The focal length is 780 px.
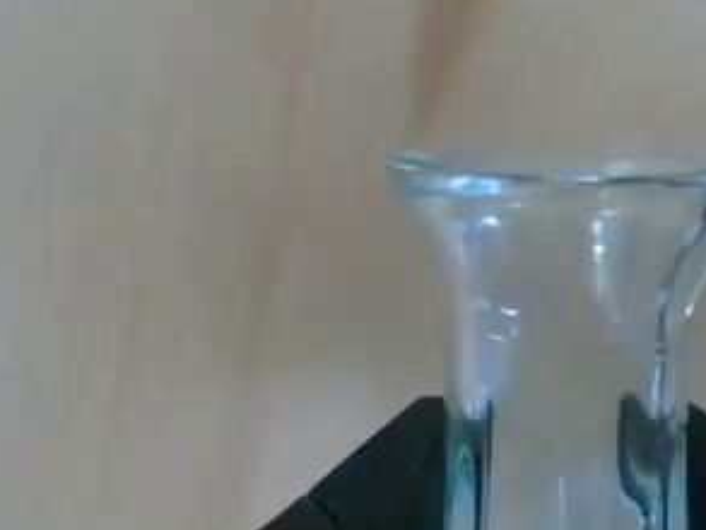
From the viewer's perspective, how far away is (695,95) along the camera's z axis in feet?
0.35

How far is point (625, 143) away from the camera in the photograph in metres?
0.11

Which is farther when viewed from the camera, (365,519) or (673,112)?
(673,112)

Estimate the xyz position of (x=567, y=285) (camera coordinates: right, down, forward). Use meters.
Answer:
(0.031, 0.003, 0.109)

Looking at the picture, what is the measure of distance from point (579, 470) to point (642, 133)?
0.05 metres

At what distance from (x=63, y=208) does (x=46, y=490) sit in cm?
4.5

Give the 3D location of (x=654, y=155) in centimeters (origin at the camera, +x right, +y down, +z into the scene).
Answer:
(4.4, -1.6, 11.0)

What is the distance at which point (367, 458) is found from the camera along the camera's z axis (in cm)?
8.4

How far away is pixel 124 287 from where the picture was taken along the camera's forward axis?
0.12m

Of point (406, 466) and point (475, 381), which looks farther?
point (475, 381)

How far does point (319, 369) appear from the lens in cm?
12.0

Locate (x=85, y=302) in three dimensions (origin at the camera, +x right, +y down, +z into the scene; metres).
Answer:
(-0.037, 0.005, 0.118)

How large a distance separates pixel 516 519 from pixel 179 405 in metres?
0.05

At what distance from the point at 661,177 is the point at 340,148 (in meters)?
0.05

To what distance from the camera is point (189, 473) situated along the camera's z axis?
12.6cm

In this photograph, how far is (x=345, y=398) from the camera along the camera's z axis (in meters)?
0.12

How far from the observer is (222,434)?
12.4cm

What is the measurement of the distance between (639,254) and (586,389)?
0.071 ft

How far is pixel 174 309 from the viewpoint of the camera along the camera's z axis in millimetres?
119

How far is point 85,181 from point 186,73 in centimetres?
2.0

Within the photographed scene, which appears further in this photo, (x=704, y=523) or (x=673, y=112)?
(x=673, y=112)
